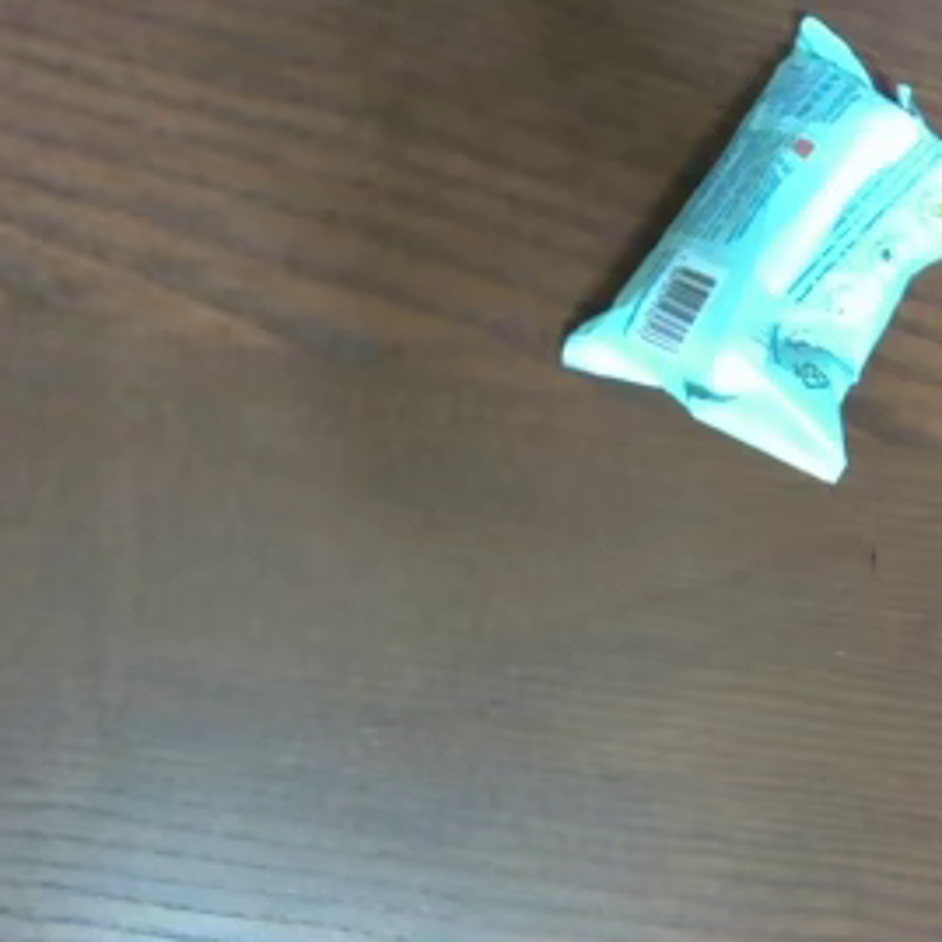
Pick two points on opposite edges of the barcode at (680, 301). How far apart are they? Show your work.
True size ≈ 2.3 cm
Edges: (659, 344), (697, 269)
Size in pixels = √((697 - 659)² + (344 - 269)²) = 84 px
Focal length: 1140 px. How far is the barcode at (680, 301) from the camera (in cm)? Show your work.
Distance = focal length · true size / size in pixels = 1140 · 2.3 / 84 = 31.2 cm
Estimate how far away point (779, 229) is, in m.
0.315
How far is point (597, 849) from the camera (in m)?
0.335
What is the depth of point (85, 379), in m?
0.307
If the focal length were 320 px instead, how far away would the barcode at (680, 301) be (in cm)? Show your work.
Distance = focal length · true size / size in pixels = 320 · 2.3 / 84 = 8.8 cm
